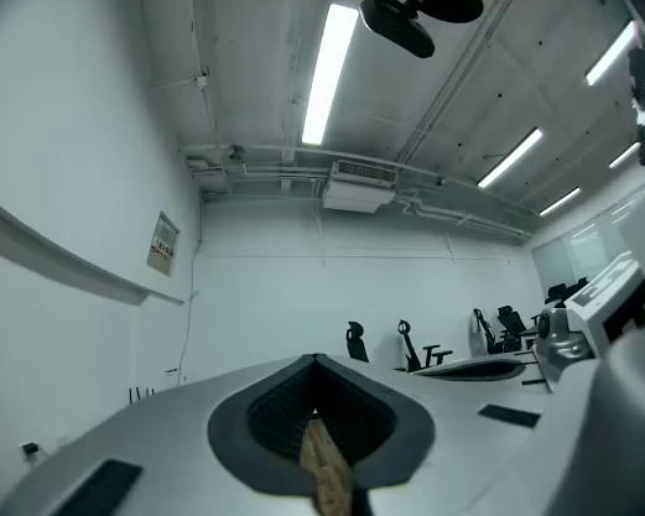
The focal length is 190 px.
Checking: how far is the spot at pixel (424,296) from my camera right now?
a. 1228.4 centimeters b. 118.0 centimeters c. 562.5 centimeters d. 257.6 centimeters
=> d
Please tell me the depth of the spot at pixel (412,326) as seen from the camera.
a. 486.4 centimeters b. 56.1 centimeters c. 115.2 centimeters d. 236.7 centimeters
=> d
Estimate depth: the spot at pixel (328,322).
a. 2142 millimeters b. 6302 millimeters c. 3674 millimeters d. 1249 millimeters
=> a
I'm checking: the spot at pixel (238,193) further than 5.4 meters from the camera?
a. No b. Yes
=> a
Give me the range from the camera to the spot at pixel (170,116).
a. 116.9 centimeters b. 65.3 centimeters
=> a
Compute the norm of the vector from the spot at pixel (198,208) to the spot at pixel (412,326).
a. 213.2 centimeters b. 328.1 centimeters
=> b
